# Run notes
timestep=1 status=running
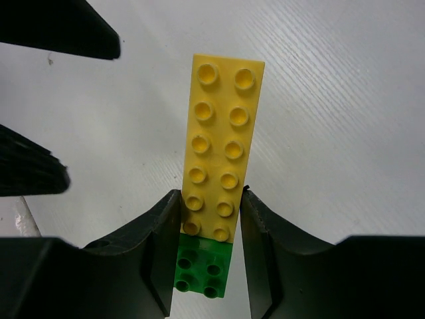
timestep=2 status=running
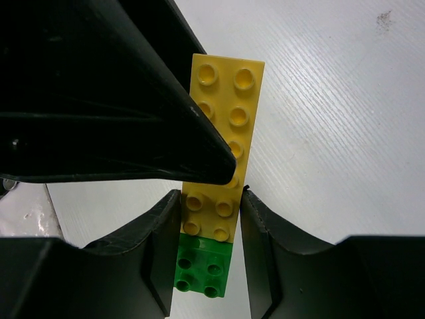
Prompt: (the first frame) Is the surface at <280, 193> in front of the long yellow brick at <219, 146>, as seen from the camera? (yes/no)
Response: no

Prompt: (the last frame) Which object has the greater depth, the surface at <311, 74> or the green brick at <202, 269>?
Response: The surface at <311, 74>, by depth.

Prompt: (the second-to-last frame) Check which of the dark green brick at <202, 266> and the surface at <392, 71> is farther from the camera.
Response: The surface at <392, 71> is further.

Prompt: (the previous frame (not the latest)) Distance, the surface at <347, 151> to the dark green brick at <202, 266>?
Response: Approximately 14.6 centimetres.

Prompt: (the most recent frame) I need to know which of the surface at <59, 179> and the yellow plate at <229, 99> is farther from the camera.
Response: The yellow plate at <229, 99> is further.

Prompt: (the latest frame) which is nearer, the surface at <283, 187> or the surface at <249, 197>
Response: Should be the surface at <249, 197>.

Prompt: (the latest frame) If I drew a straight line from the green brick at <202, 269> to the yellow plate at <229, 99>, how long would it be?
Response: Roughly 9.1 centimetres.

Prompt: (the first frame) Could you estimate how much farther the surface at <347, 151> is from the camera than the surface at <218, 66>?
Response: 9.5 centimetres more distance.

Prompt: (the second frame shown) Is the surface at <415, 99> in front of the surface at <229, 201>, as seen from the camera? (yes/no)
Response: no

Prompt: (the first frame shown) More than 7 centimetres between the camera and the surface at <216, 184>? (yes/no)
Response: yes

